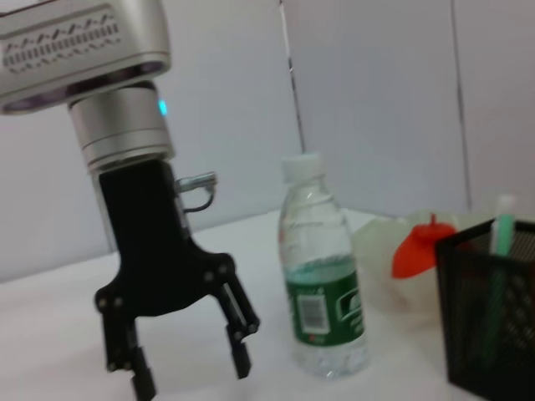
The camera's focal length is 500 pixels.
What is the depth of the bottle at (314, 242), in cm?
39.1
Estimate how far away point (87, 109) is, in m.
0.302
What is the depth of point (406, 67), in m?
0.722
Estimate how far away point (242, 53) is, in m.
0.933
